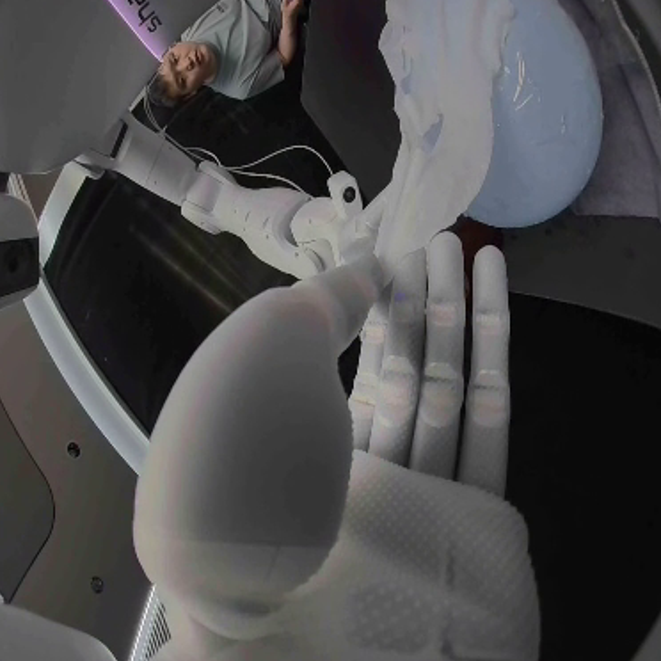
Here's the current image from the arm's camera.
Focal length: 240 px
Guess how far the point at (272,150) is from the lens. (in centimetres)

108.9 centimetres.

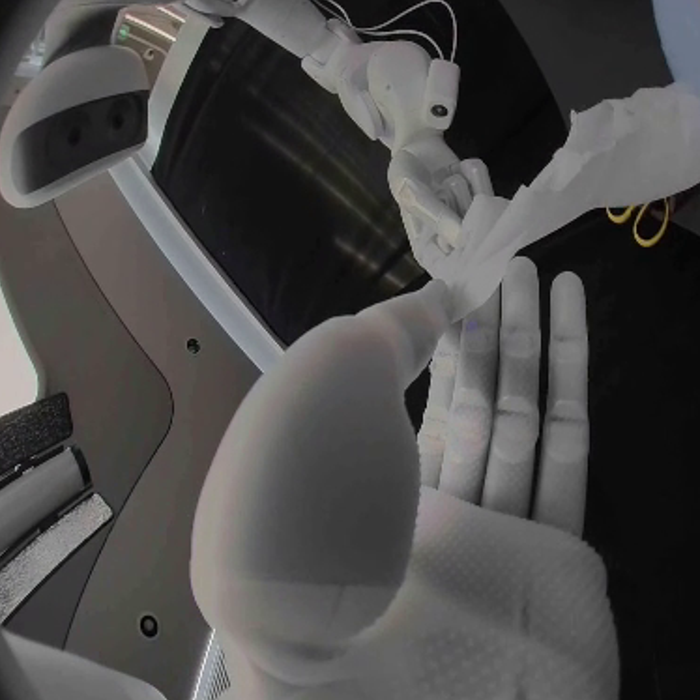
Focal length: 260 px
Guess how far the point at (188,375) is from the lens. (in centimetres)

106.5 centimetres.

